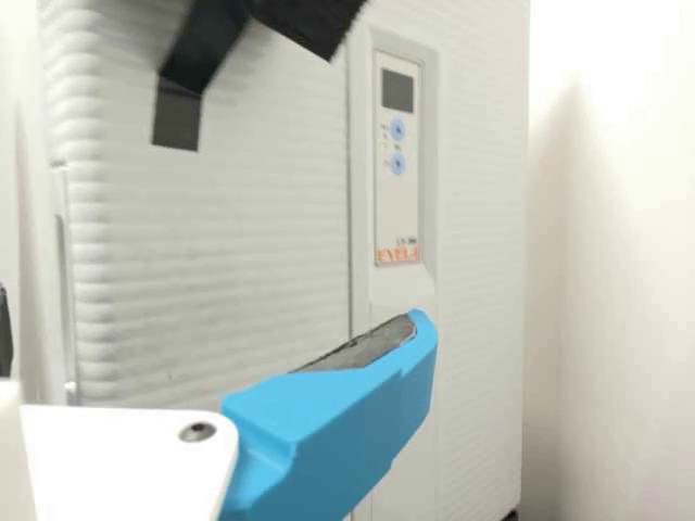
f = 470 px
Question: Camera-wise, point (86, 401) or point (364, 253), which is closer?
A: point (364, 253) B: point (86, 401)
Answer: B

Question: What is the distance between the camera and point (154, 165)?
A: 12 centimetres B: 8 centimetres
Answer: A

Question: Give me the depth of point (311, 147).
A: 14 centimetres B: 25 centimetres
Answer: A

Question: What's the distance from my viewpoint to point (78, 204)?
A: 11 centimetres B: 5 centimetres C: 3 centimetres D: 7 centimetres
Answer: A

Question: Between point (154, 165) and point (364, 253), how far is it?
A: 10 centimetres B: 16 centimetres C: 7 centimetres
Answer: C

Question: If I drew a straight line from point (311, 147) to point (304, 290), how long would it be?
A: 4 centimetres B: 9 centimetres
Answer: A

